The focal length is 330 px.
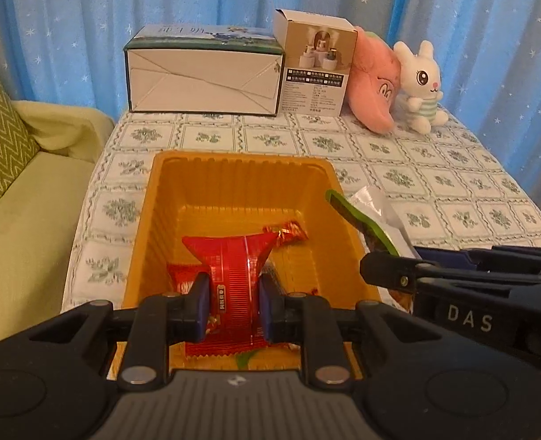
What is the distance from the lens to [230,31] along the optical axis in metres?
0.588

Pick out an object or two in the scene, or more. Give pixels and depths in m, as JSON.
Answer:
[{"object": "orange tray", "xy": [245, 181], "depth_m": 0.403}, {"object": "small red wrapped candy", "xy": [291, 230], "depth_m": 0.384}, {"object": "red snack packet", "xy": [234, 270], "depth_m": 0.149}, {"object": "flower-patterned tablecloth", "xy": [444, 186], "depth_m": 0.525}]

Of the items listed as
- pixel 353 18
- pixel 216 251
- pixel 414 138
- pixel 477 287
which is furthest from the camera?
pixel 353 18

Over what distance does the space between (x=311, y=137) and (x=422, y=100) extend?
269 millimetres

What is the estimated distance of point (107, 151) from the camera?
457 mm

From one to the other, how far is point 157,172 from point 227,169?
85 millimetres

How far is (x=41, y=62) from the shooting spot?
34.35 inches

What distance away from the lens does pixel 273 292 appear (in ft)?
0.384

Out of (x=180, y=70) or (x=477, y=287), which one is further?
(x=180, y=70)

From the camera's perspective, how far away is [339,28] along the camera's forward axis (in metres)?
0.511

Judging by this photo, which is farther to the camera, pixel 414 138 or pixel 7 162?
pixel 7 162

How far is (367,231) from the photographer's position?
196mm

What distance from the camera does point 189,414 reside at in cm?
5.1

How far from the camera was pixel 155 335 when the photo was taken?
0.075m

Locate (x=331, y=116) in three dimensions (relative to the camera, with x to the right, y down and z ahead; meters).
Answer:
(0.125, -0.206, 0.635)

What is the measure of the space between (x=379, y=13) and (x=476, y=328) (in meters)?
0.798

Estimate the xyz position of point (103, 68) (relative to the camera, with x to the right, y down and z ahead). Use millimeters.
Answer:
(-540, -496, 899)

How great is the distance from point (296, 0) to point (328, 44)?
0.325 meters
